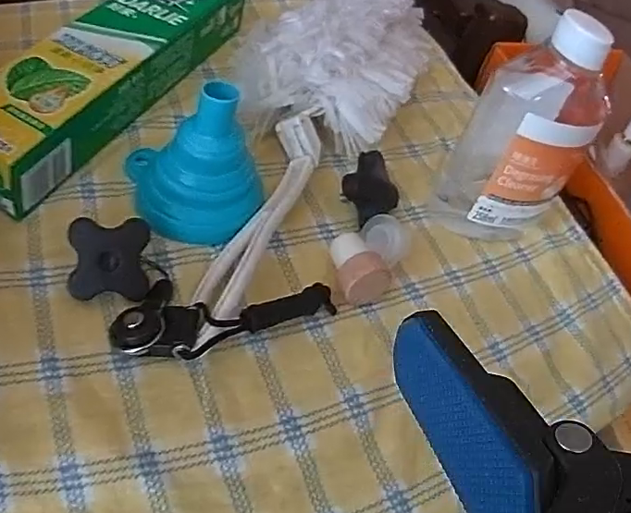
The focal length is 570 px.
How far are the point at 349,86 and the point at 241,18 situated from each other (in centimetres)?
15.5

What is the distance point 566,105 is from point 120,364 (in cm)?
23.5

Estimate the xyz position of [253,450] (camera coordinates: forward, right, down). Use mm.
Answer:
(218, -21, 78)

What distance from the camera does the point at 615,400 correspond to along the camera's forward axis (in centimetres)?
28.0

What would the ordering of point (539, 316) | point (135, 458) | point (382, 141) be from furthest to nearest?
point (382, 141) → point (539, 316) → point (135, 458)

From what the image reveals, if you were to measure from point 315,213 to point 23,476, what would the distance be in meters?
0.193

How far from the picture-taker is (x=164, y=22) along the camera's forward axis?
30.6 cm

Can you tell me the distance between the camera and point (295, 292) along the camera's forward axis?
0.889 feet

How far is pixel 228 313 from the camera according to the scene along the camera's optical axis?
0.232 meters

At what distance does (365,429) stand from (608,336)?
17.0 centimetres

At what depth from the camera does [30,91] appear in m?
0.241

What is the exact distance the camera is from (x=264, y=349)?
247mm

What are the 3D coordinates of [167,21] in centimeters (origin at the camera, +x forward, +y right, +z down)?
(30.6, -8.4, -13.8)

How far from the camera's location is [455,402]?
95 mm

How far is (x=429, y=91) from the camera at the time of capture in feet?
1.340

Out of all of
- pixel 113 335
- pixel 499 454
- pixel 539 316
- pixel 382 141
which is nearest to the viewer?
pixel 499 454

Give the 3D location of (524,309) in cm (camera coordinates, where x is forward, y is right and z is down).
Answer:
(30.6, 11.8, 3.3)

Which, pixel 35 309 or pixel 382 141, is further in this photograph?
pixel 382 141

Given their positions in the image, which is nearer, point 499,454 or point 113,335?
point 499,454

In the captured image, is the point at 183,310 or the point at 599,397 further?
the point at 599,397

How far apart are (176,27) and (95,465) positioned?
24.3cm

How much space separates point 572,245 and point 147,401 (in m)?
0.276

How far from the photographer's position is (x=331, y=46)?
0.300 m
